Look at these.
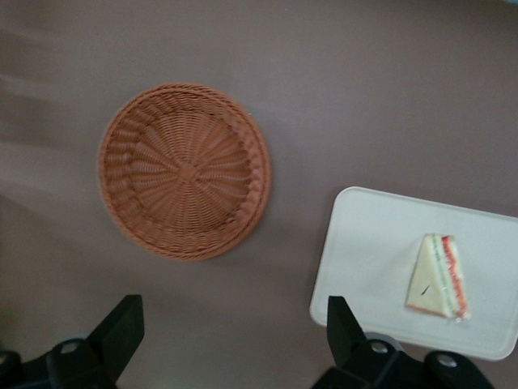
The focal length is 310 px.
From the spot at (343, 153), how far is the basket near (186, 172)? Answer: Measured in 3D, the distance from the spot at (343, 153) to the basket near (186, 172) is 11.0 inches.
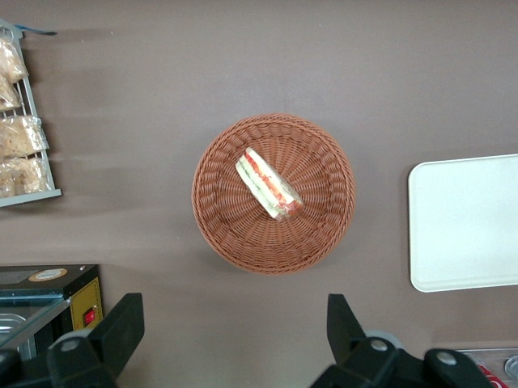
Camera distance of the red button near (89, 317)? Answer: The red button near (89, 317) lies at roughly 23.8 inches from the camera.
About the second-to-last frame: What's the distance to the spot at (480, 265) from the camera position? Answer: In camera coordinates, the spot at (480, 265) has a depth of 21.9 inches.
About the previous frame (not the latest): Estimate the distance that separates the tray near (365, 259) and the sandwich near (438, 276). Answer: The distance of the tray near (365, 259) from the sandwich near (438, 276) is about 4.6 inches.
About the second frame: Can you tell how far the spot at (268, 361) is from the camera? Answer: Measured from the camera, the spot at (268, 361) is 26.4 inches away.
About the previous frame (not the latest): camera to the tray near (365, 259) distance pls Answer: The distance from the camera to the tray near (365, 259) is 22.4 inches.
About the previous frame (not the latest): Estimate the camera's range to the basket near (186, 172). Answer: Relative to the camera, the basket near (186, 172) sits at a depth of 21.9 inches.
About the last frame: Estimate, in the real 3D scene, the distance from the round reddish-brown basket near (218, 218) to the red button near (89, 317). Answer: The 3D distance between the round reddish-brown basket near (218, 218) and the red button near (89, 317) comes to 12.4 inches.
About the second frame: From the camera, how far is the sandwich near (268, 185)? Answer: The distance between the lens and the sandwich near (268, 185) is 20.4 inches.
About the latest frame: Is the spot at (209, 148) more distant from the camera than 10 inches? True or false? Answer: True
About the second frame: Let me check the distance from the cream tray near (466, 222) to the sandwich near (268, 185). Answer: Going straight from the cream tray near (466, 222) to the sandwich near (268, 185) covers 16.2 inches.
